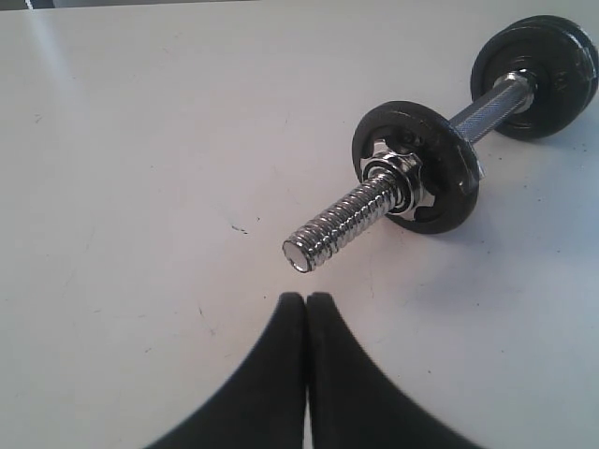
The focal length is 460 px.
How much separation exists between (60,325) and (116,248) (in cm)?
6.0

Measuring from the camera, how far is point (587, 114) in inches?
16.57

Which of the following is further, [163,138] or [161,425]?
[163,138]

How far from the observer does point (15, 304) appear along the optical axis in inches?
10.92

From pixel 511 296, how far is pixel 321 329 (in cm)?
21.7

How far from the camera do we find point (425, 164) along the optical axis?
0.274m

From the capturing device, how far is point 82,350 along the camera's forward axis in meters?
0.254

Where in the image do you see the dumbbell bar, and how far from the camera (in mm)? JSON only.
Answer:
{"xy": [487, 107], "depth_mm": 324}

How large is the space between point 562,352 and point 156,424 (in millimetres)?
211

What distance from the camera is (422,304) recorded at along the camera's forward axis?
0.270 m

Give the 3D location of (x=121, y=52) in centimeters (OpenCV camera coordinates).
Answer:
(-20.5, -17.5, 54.0)

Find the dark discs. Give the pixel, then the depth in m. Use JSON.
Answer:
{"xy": [440, 187], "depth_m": 0.274}

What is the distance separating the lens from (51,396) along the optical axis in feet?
0.773

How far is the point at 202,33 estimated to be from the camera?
578 mm

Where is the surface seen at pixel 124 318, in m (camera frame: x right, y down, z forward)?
(-0.100, 0.066, 0.268)

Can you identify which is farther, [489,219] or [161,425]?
[489,219]

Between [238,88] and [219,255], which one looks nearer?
[219,255]

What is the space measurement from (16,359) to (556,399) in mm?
280

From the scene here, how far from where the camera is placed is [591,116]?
16.45 inches
